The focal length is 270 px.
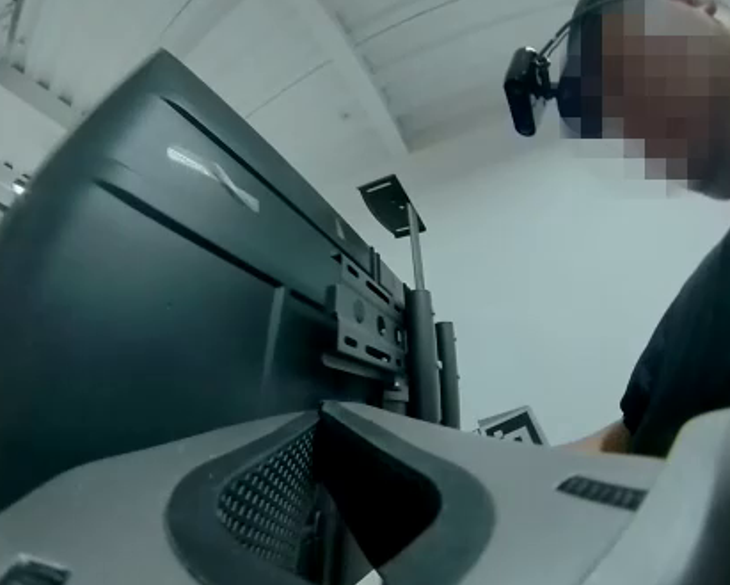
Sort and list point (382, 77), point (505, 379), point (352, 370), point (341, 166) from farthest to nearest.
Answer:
1. point (341, 166)
2. point (382, 77)
3. point (505, 379)
4. point (352, 370)

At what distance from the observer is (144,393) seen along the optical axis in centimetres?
15.8

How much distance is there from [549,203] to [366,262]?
1.11 metres

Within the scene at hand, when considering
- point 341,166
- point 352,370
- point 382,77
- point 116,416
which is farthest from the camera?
point 341,166

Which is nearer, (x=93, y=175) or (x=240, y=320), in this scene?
(x=93, y=175)

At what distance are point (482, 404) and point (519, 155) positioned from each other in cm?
125.7

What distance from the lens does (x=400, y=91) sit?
4.542 ft

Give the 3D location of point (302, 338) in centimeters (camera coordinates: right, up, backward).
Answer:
(-8.2, -6.3, -35.0)

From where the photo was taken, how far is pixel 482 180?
1355mm

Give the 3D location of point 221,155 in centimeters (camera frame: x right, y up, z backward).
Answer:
(-17.2, 16.9, -27.3)

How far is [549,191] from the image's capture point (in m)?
1.17

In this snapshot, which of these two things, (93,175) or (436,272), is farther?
(436,272)

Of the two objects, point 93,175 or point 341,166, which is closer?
point 93,175

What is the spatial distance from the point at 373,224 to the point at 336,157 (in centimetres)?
68.6

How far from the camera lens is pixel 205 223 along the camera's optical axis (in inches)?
9.39

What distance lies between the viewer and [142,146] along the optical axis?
0.18m

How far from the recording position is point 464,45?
111.6cm

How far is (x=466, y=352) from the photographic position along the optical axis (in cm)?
114.4

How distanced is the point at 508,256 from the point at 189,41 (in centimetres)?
200.7

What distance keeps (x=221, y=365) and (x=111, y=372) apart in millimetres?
101

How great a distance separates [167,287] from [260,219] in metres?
0.16

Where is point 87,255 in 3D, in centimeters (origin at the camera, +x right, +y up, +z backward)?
(-20.2, 2.6, -13.3)

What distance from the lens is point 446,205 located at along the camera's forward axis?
4.648 feet
